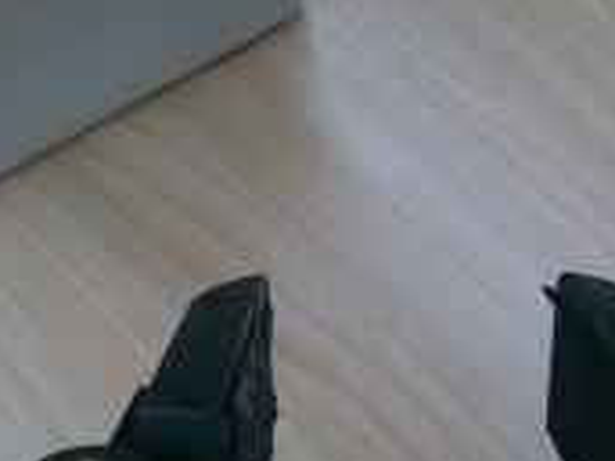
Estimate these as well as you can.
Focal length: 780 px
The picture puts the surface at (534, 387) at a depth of 25cm.
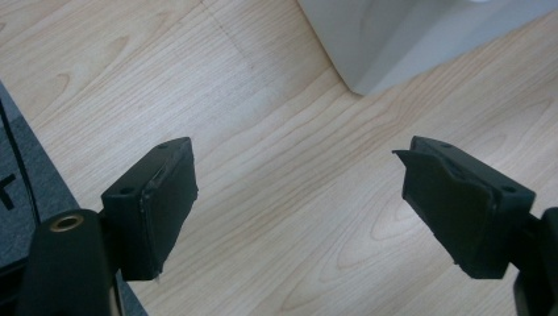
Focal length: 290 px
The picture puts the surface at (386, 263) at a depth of 19cm.
